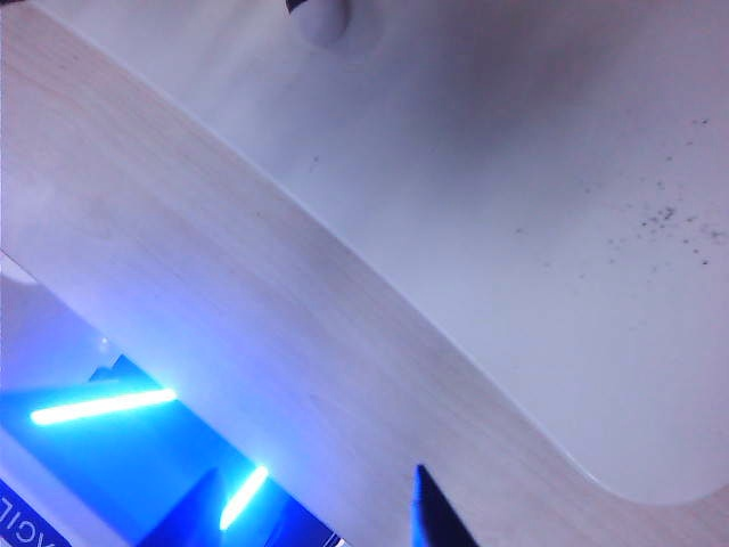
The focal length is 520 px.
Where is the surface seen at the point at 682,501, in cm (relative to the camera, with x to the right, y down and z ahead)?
(15.0, 11.0, 24.9)

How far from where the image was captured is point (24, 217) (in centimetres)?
36.4

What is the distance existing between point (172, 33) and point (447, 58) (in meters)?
0.153

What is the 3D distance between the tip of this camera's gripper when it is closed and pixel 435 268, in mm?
182

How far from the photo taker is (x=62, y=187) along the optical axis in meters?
0.361

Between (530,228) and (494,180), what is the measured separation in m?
0.030

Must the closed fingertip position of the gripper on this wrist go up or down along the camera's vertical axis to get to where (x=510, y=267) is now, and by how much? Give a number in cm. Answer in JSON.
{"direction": "up", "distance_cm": 4.0}

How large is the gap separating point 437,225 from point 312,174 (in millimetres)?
72

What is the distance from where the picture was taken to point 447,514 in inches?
3.27

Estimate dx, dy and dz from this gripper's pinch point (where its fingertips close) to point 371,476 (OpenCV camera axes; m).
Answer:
(0.009, 0.092, 0.232)

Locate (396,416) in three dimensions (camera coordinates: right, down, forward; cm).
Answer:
(1.6, 9.1, 32.7)

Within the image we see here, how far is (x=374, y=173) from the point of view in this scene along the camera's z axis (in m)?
0.274

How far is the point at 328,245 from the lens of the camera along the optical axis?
0.336m

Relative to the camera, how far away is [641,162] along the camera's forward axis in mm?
255

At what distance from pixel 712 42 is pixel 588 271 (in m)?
0.125

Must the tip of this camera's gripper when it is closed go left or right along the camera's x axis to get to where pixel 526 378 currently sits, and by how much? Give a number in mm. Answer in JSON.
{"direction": "right", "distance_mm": 87}

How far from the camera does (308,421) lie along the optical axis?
1.098 feet

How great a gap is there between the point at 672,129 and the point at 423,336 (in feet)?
0.571

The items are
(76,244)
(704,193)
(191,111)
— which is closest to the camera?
(704,193)

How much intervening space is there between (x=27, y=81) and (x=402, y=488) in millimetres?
378

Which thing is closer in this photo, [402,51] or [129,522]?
[402,51]

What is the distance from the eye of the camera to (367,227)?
0.274 meters

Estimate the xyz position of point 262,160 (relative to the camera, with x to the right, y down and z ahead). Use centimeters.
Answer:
(-5.9, -6.1, 28.3)

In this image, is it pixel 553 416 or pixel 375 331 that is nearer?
pixel 553 416

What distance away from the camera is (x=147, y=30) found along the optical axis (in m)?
0.293

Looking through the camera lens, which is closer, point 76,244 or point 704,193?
point 704,193

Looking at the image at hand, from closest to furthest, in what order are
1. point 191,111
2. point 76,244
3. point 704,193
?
1. point 704,193
2. point 191,111
3. point 76,244
